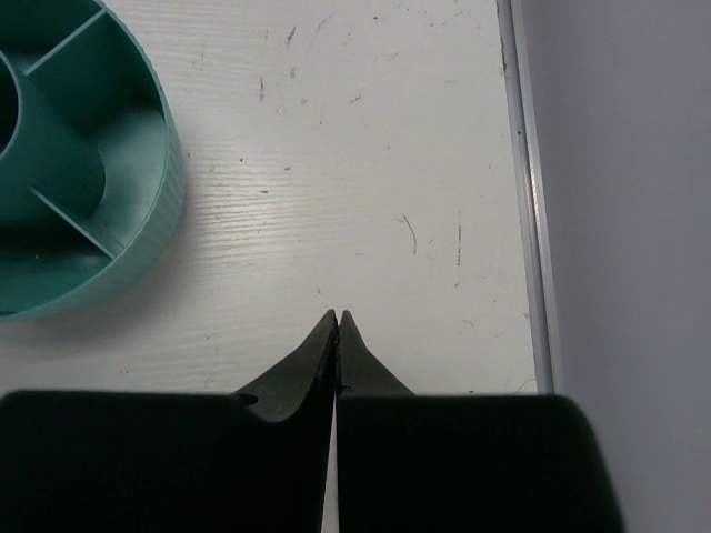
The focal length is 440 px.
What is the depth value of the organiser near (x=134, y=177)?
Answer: Roughly 24.0 cm.
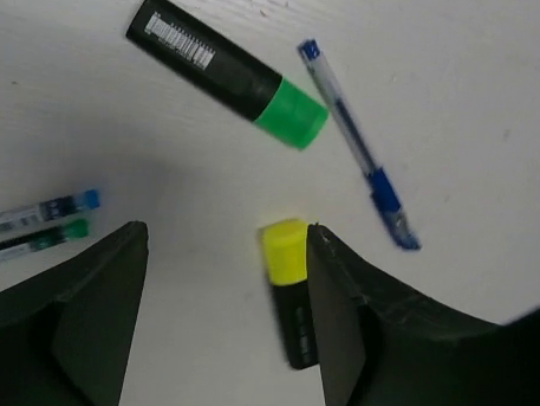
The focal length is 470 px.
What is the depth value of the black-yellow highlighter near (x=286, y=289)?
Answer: Roughly 27.4 cm.
